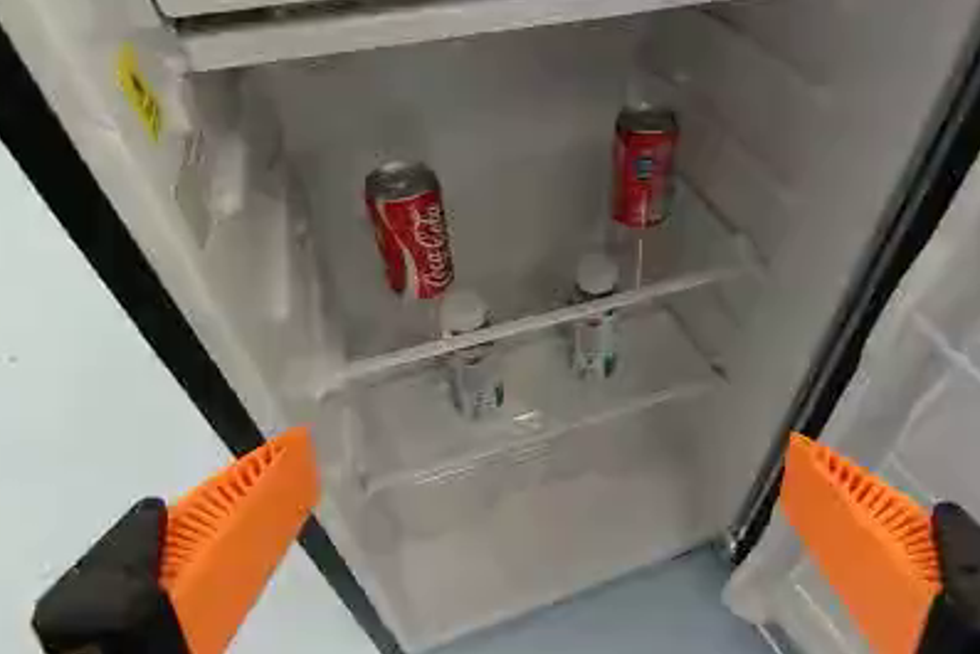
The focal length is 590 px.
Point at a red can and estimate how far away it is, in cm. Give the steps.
Location: (403, 201)
Edge pixels: (397, 160), (420, 299)
Apparent size = sqrt((420 - 397)**2 + (299 - 160)**2) = 141 px
Real size ~ 11.3 cm
Distance from the camera = focal length * real size / apparent size = 590 * 11.3 / 141 = 47.3 cm
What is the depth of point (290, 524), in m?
0.161
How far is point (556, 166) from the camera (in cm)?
69.8
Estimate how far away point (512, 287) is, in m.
0.762
